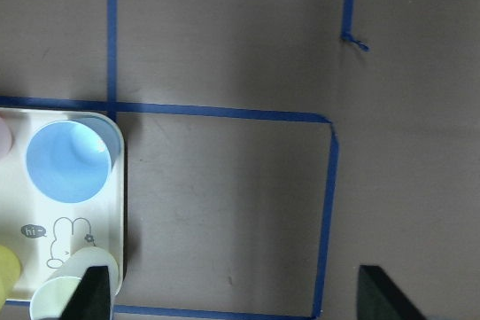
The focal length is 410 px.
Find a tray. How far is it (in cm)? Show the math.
Position in the image: (2, 209)
Edge pixels: (22, 109), (22, 300)
Size in the image = 300 - 109 = 191 px
True size ≈ 22.4 cm
Distance = focal length · true size / size in the image = 410 · 22.4 / 191 = 48.1 cm
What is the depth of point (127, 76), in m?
0.432
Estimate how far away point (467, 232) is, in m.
0.457
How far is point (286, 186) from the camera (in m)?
0.450
